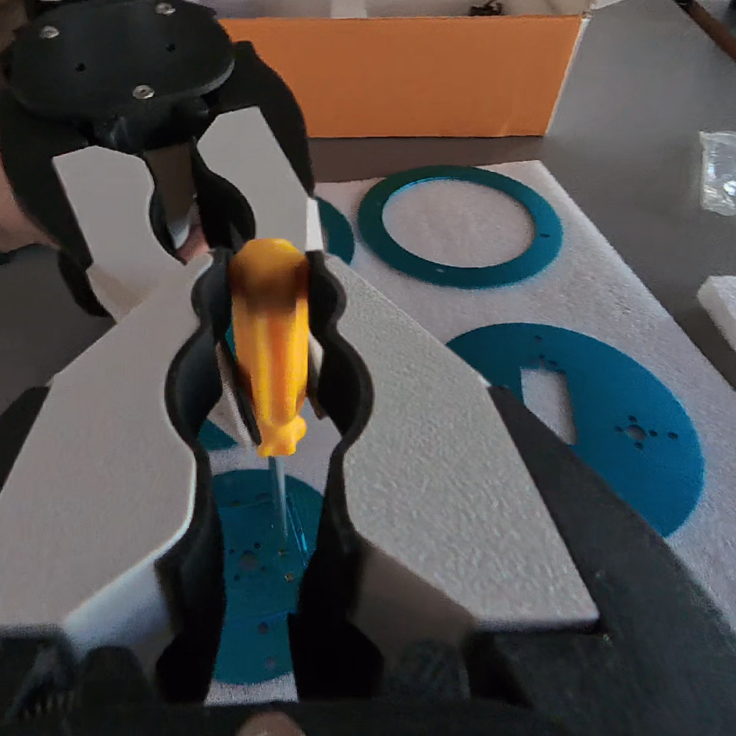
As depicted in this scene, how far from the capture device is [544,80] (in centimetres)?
43.0

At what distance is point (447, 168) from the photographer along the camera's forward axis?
42.2 centimetres

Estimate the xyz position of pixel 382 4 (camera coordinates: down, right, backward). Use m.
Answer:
(-0.274, 0.006, -0.453)

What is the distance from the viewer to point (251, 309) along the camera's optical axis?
135 mm

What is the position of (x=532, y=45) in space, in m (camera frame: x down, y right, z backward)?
(-0.211, 0.101, -0.410)

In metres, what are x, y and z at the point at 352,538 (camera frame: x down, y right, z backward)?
(0.019, -0.003, -0.074)

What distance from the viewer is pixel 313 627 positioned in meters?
0.23

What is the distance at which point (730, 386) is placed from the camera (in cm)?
31.7

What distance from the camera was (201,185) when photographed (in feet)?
0.61

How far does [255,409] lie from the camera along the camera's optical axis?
0.16 m

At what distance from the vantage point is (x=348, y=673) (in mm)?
220

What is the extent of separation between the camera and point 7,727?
2.00 inches
